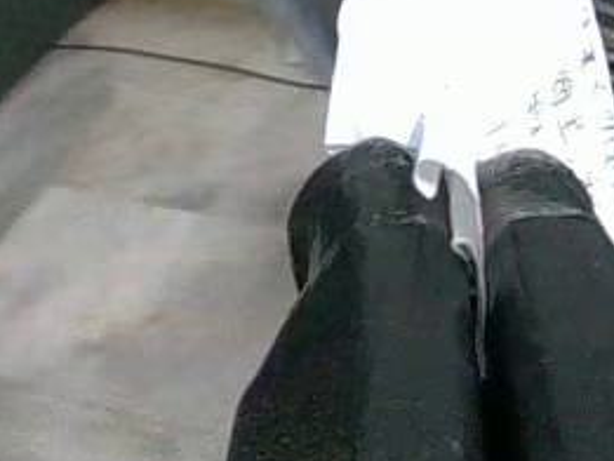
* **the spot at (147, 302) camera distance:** 107 centimetres
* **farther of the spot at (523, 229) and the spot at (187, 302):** the spot at (187, 302)
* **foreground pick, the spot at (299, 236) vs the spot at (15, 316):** the spot at (299, 236)
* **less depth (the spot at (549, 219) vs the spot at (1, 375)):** the spot at (549, 219)
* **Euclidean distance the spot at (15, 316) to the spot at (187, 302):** 19 centimetres
